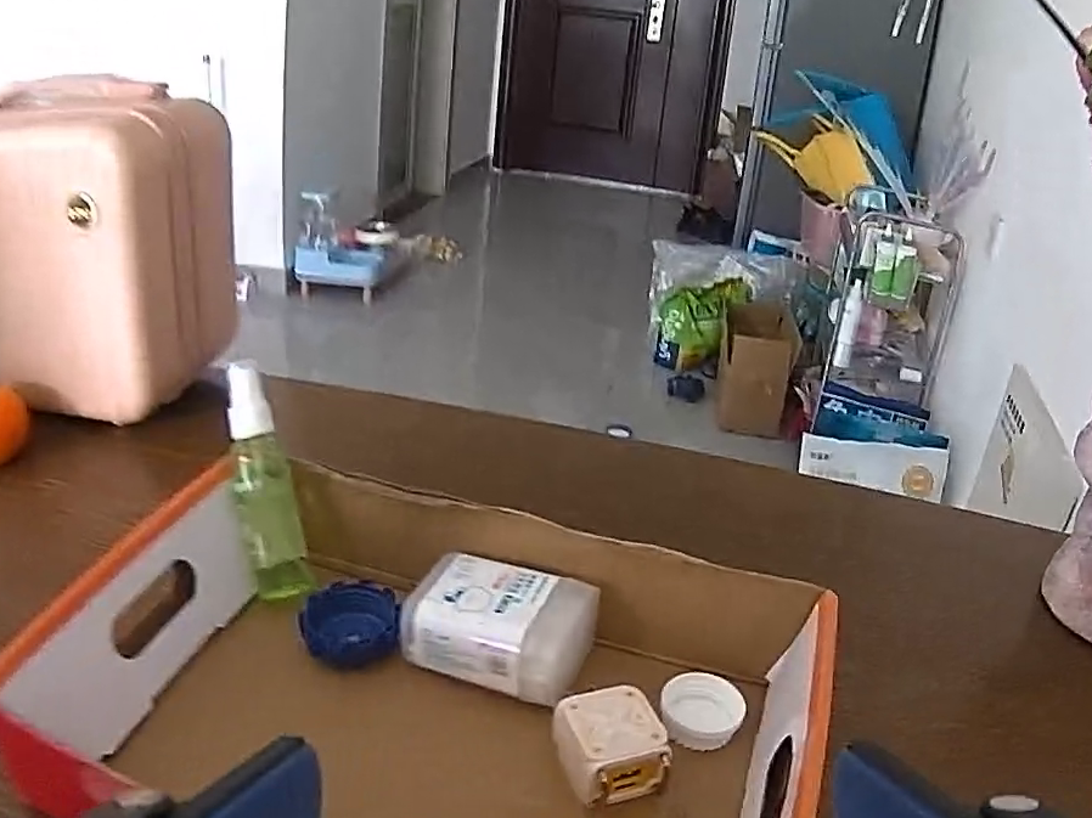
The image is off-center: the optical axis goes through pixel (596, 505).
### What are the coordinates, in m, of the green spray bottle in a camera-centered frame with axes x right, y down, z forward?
[-0.169, -0.020, 0.462]

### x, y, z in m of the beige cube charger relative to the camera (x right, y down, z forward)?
[0.014, 0.090, 0.386]

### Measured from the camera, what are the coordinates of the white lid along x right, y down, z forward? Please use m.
[0.058, 0.083, 0.431]

